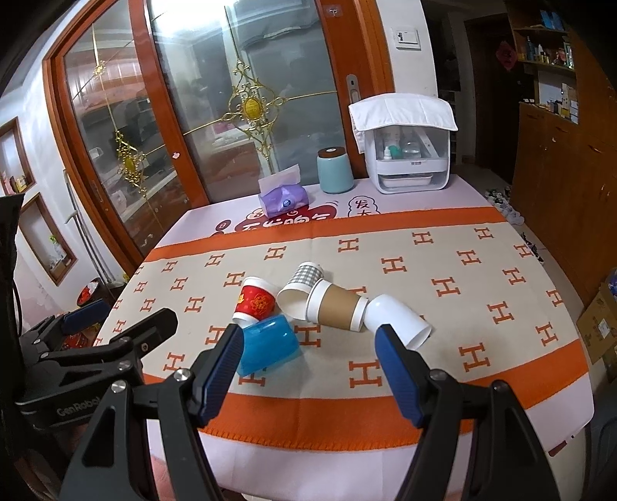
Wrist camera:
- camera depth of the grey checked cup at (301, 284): 0.360 m
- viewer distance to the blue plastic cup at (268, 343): 0.314 m
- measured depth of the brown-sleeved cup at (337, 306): 0.331 m
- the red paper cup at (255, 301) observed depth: 0.369 m
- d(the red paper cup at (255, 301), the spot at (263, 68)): 0.730 m
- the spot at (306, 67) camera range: 0.560 m
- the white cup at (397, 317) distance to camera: 0.295 m
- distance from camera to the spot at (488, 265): 0.377 m
